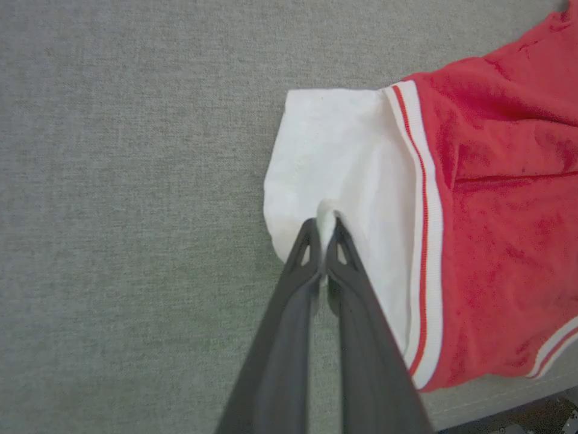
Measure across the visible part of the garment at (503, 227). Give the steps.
Real span ≈ 20.2 cm
Opposite edges: (451, 64), (549, 367)
Span in pixels = √((549 − 451)² + (367 − 64)²) = 318 px
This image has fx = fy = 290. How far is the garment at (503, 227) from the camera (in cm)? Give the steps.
Depth = focal length × real span / span in pixels = 290 × 20.2 / 318 = 18.4 cm
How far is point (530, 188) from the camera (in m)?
0.187
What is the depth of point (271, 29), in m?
0.163
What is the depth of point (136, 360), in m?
0.129
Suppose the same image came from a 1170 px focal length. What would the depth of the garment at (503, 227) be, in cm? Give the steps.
Depth = focal length × real span / span in pixels = 1170 × 20.2 / 318 = 74.3 cm
